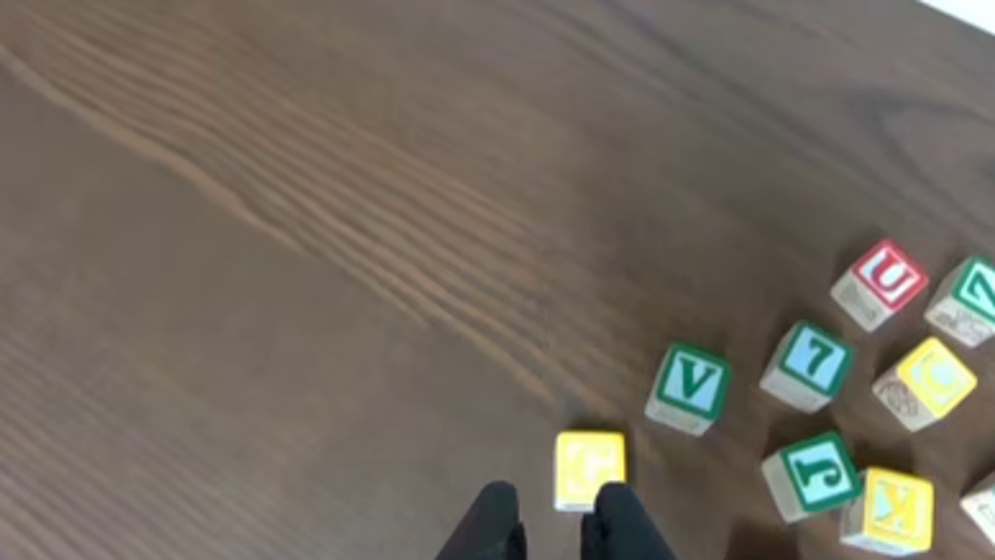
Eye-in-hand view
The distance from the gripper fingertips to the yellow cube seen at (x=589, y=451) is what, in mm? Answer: 284 millimetres
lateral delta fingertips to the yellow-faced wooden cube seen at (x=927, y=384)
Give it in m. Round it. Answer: Right: 0.18 metres
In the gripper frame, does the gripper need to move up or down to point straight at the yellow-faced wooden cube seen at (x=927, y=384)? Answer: Down
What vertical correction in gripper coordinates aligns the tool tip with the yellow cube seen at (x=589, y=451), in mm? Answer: Down: 178 millimetres
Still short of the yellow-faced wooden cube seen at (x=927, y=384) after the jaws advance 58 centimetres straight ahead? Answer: No
